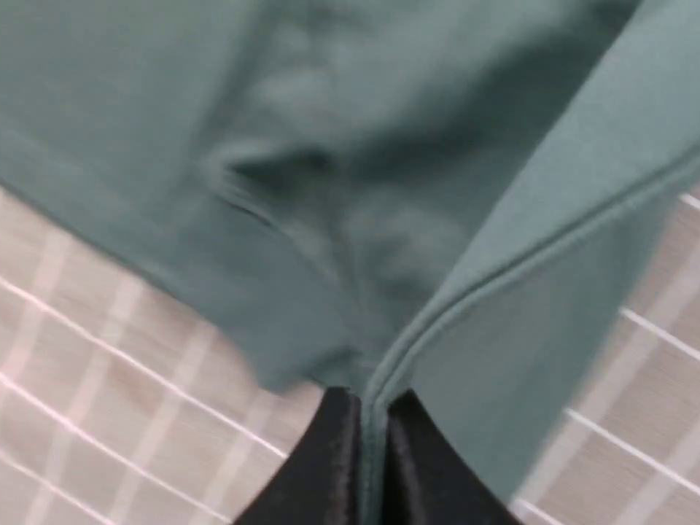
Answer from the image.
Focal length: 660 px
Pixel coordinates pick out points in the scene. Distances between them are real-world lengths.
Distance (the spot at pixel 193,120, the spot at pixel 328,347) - 4 inches
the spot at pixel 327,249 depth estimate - 11 inches
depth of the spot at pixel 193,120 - 11 inches
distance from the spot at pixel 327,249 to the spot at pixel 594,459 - 6 inches
